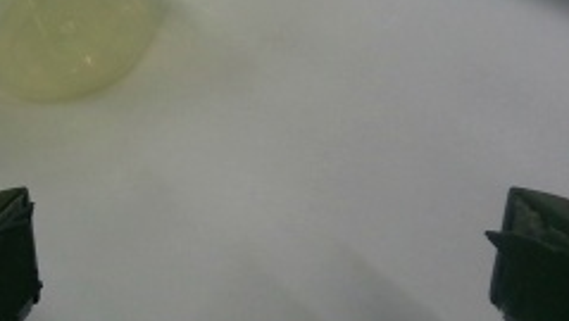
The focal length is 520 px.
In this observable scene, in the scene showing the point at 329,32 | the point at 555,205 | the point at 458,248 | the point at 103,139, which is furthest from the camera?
the point at 329,32

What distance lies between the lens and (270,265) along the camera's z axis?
0.140 metres

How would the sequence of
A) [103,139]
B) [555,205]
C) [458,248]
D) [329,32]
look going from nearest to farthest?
[555,205]
[458,248]
[103,139]
[329,32]

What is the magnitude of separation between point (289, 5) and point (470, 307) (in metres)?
0.118

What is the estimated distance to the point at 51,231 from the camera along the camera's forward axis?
5.76 inches

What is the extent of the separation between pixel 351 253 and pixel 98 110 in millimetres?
95

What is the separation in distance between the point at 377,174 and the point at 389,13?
0.066m

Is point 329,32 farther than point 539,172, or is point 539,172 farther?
point 329,32

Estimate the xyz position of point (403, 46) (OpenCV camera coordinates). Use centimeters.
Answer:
(3.9, -3.8, 18.0)

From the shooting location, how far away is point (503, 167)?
15.4cm

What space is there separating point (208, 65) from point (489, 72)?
3.55 inches

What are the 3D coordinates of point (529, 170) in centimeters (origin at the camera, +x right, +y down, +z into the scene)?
(6.8, 0.3, 15.4)

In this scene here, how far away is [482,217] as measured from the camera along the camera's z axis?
0.480 feet

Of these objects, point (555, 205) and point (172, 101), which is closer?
point (555, 205)

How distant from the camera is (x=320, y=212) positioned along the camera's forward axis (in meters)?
0.148

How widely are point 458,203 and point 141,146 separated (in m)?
0.095

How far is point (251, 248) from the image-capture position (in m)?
0.143

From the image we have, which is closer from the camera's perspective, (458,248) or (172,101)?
(458,248)

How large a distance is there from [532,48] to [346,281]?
0.100 metres

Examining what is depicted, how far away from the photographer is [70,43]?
186mm

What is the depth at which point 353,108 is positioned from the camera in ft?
0.547

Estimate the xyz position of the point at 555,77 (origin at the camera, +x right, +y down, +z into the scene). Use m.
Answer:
(0.082, -0.025, 0.171)

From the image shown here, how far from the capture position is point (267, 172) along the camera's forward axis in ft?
0.509
